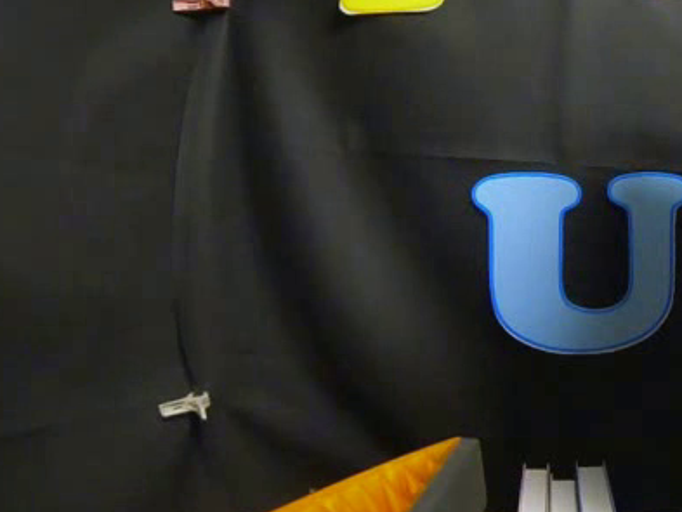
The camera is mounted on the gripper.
how far is it the spot at pixel <309, 347> to the spot at pixel <450, 144>
(A) 29.6 cm
(B) 20.3 cm
(C) 43.0 cm
(C)
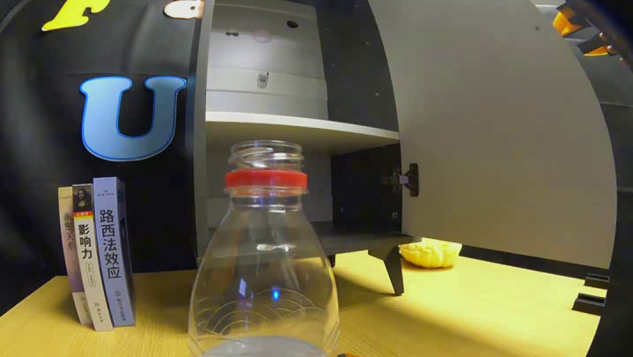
how far is it the spot at pixel <69, 170> to the cabinet at <268, 101>
(A) 38.4 cm
(B) 56.7 cm
(B)
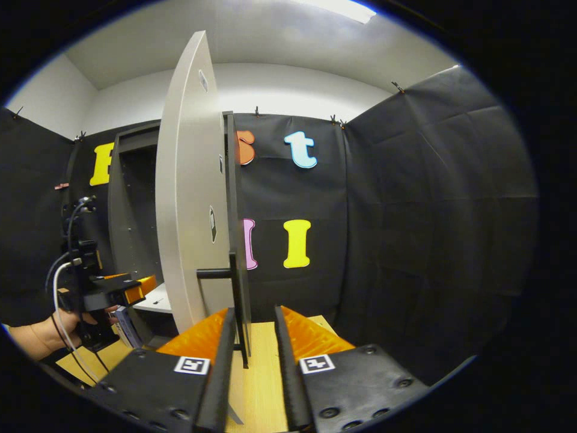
how far is it the wooden desk at <258, 361> to the spot at pixel <180, 185>
(A) 78.7 cm
(B) 395.7 cm
(C) 231.0 cm
(D) 134.9 cm
(A)
